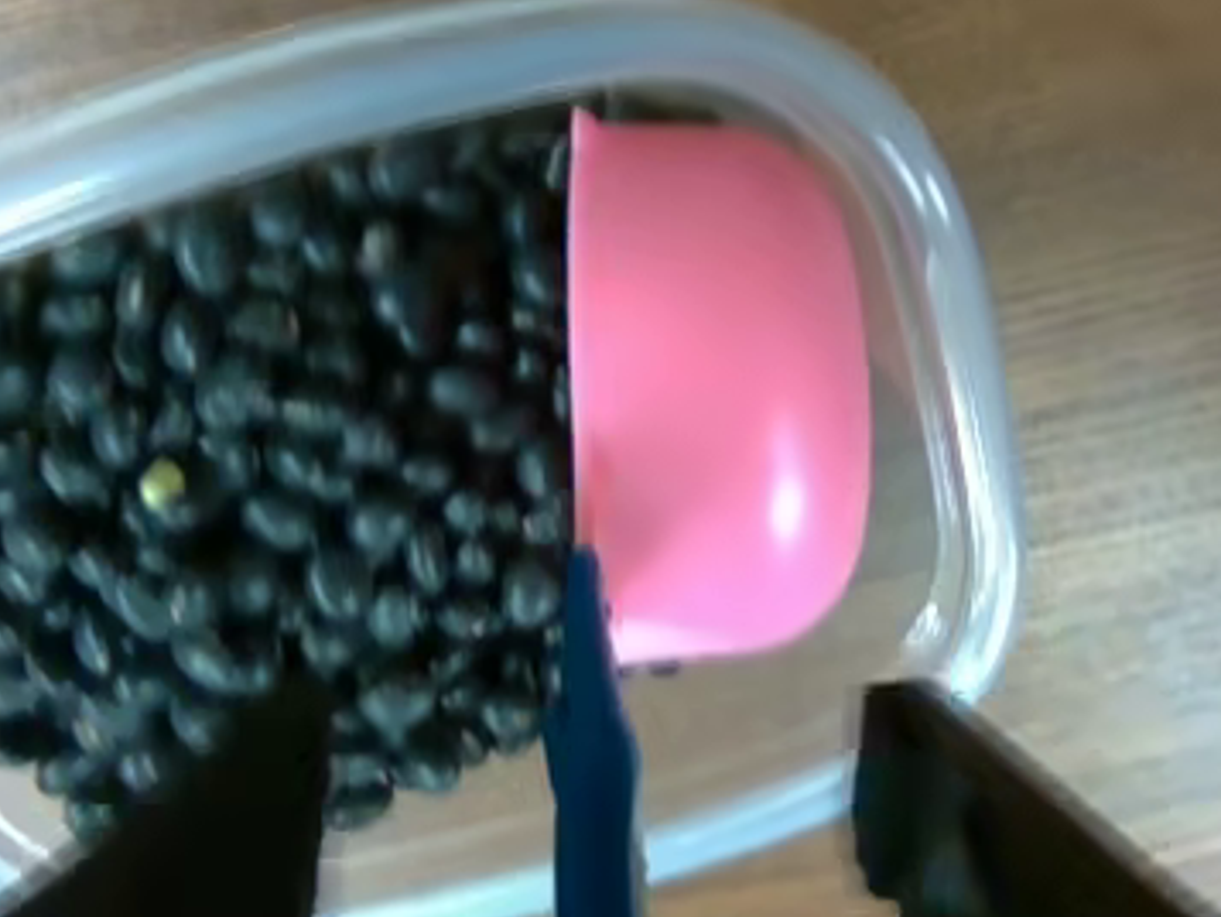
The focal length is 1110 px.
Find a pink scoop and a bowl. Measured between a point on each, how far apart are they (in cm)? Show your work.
Pink scoop: at (716, 319), depth: about 13.4 cm
Bowl: at (353, 80), depth: about 12.3 cm
Gap across the image: about 4.9 cm
Depth gap = 13.4 - 12.3 = 1.1 cm
Total distance = sqrt(gap across the image^2 + depth gap^2) = sqrt(4.9^2 + 1.1^2) = 5.0 cm
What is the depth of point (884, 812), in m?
0.092
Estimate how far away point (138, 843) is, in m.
0.064
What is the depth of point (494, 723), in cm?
16.6
